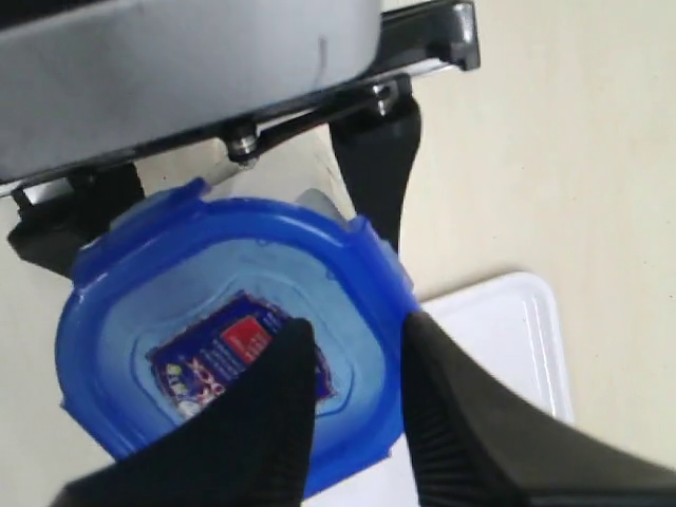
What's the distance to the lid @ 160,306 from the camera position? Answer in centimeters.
~11.7 centimeters.
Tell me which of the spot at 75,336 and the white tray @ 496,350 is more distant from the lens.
The white tray @ 496,350.
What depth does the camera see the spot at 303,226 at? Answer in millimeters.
~110 millimeters.
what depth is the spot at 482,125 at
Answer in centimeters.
~34.3 centimeters.
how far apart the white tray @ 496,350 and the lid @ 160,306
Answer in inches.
~12.2 inches.
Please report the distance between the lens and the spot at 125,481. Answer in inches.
~2.2 inches.
